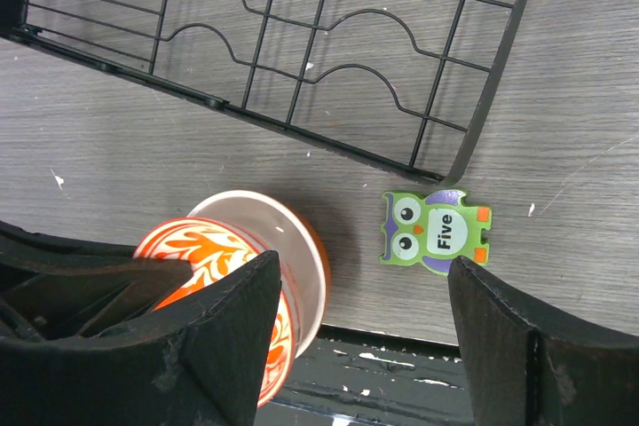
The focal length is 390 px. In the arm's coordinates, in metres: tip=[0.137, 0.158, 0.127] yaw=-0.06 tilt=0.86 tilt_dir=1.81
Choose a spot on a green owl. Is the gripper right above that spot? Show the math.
Green owl: pixel (432, 228)
Where the gripper would land: (419, 236)
Offset right in the picture: about 0.008 m
Offset up in the picture: about 0.005 m
Picture right, in the arm's axes = (cos(yaw), sin(yaw)) = (cos(-0.06), sin(-0.06)) = (0.998, -0.060)
Picture up, in the arm's axes = (-sin(yaw), cos(yaw)) = (0.060, 0.998)
Move = offset right * picture right + offset up * picture up = 0.008 * (0.998, -0.060) + 0.005 * (0.060, 0.998) = (0.008, 0.005) m
Goal = tip + move = (0.137, 0.158) + (0.008, 0.005) = (0.145, 0.163) m
Distance to move = sqrt(0.008^2 + 0.005^2) = 0.009 m
Lined up (within 0.02 m)? 0.009 < 0.02, so yes
